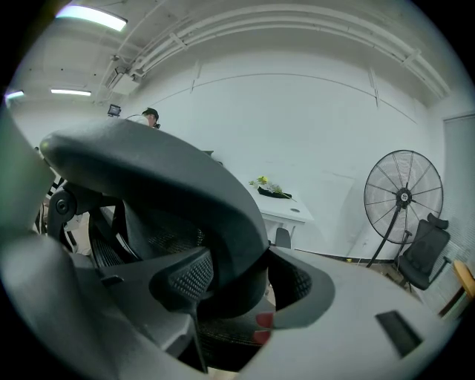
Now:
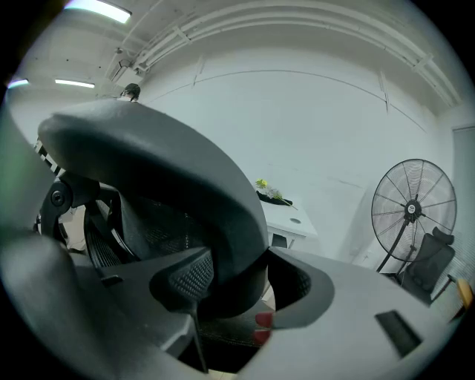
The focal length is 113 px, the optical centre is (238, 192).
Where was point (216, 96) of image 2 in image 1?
[214, 100]
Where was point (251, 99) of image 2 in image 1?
[248, 102]
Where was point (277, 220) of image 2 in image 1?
[279, 210]
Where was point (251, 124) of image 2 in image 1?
[249, 126]
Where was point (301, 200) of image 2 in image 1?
[299, 193]
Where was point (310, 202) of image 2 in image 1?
[307, 194]
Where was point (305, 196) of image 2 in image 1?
[302, 189]
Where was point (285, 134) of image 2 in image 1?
[281, 134]
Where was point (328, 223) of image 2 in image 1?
[325, 213]
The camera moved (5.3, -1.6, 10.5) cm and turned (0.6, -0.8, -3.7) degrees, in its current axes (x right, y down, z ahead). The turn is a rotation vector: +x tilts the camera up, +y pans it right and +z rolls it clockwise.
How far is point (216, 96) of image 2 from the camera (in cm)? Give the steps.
In image 1: (214, 100)
Lens distortion: too large to triangulate
Estimated depth ≈ 119.0 cm
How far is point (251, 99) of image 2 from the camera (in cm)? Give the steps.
In image 1: (248, 102)
Lens distortion: too large to triangulate
Estimated depth ≈ 105.5 cm
